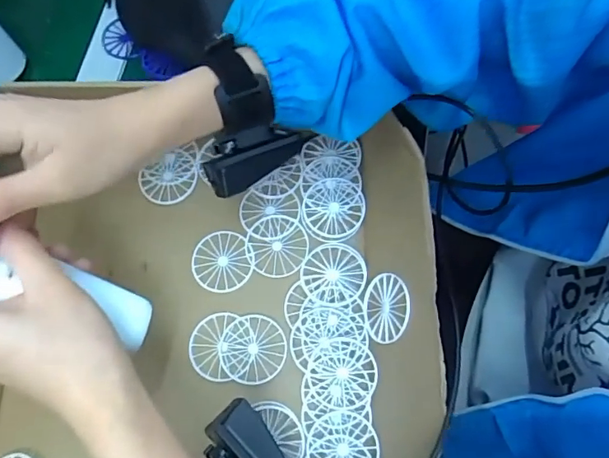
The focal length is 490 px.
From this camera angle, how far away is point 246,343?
382 millimetres

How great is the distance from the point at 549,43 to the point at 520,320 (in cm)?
26.0

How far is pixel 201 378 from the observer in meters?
0.383

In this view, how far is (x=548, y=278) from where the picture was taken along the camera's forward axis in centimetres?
39.4

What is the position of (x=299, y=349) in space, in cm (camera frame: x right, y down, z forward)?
(-0.4, 9.1, 37.2)

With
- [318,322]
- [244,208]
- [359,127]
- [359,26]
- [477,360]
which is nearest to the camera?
[359,26]

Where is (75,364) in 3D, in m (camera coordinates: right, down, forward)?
(-0.117, 0.069, 0.252)

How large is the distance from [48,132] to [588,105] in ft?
1.055

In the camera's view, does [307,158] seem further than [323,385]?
Yes

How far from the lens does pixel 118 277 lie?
0.401 meters

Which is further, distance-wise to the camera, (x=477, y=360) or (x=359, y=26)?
(x=477, y=360)

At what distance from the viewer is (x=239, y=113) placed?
12.55 inches

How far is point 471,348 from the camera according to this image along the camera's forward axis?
49.5cm

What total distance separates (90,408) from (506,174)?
380 millimetres

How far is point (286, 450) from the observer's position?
0.356 metres

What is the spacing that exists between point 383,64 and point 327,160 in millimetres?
126

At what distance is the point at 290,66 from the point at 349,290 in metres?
0.175

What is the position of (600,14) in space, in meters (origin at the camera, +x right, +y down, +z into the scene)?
(0.155, -0.112, 0.257)

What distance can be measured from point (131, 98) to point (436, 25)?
18.9 centimetres

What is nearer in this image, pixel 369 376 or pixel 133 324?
pixel 133 324

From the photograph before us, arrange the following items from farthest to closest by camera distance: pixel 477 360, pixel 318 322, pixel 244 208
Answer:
pixel 477 360, pixel 244 208, pixel 318 322

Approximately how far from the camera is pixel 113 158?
282 millimetres

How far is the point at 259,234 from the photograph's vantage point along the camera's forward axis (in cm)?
40.9
